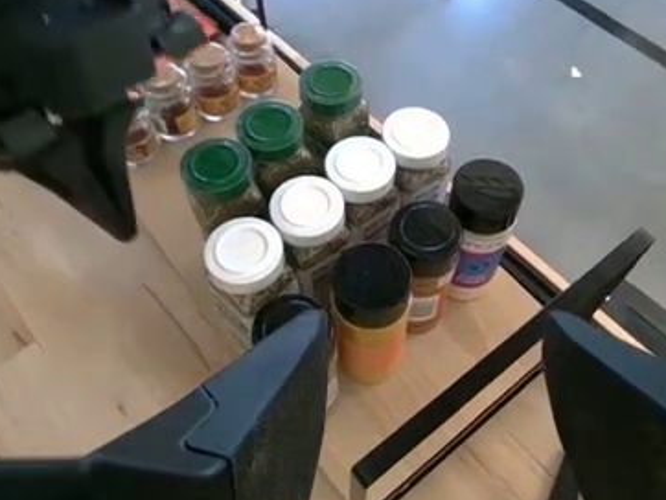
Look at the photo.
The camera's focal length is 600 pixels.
Prompt: If the camera rolled a full turn around its lens axis, which side of the image would the taller green-lidded jar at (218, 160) be on, right or left?
Response: left

Prompt: Should a planner that only sees the left half of the picture be able to grasp the taller green-lidded jar?
Response: yes

